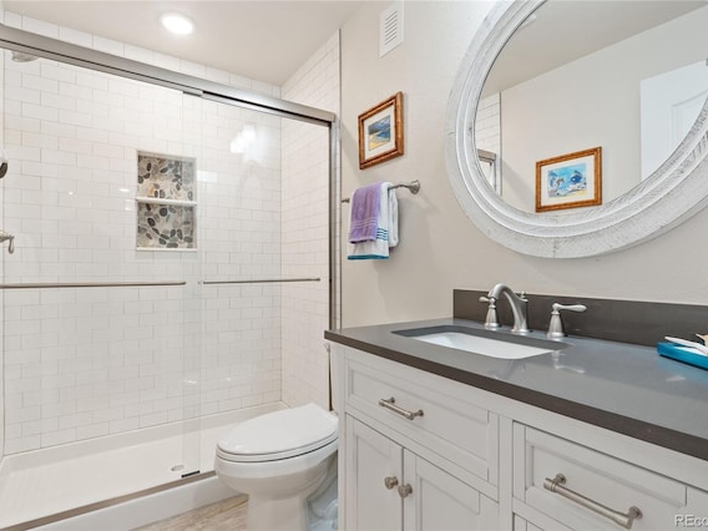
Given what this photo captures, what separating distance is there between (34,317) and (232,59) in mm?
1977

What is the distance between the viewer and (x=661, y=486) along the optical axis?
50cm

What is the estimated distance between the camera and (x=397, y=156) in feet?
5.98

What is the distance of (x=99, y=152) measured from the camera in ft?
7.79

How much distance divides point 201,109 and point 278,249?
89cm

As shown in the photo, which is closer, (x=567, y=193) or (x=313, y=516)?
(x=567, y=193)

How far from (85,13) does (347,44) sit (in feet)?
4.76

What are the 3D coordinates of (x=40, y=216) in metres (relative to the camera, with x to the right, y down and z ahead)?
(-1.73, -0.27, 2.19)

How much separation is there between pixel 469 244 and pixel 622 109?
61 centimetres

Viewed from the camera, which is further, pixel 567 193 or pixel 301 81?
pixel 301 81

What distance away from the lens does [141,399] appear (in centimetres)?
247

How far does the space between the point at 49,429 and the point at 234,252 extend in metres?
1.43

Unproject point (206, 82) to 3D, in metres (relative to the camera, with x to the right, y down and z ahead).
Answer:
(-0.76, -0.94, 2.02)

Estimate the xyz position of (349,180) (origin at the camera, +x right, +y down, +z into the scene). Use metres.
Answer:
(-0.02, -0.49, 2.24)

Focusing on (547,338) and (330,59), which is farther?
(330,59)

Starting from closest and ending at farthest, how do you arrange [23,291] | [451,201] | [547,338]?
[547,338] < [451,201] < [23,291]

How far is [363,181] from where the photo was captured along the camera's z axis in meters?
2.11

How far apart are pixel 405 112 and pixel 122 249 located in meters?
1.87

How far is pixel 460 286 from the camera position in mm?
1492

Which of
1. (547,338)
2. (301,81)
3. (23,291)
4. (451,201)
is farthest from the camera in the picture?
(301,81)

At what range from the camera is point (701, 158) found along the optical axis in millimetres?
877

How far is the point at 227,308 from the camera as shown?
93.2 inches

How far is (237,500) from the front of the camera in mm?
1941
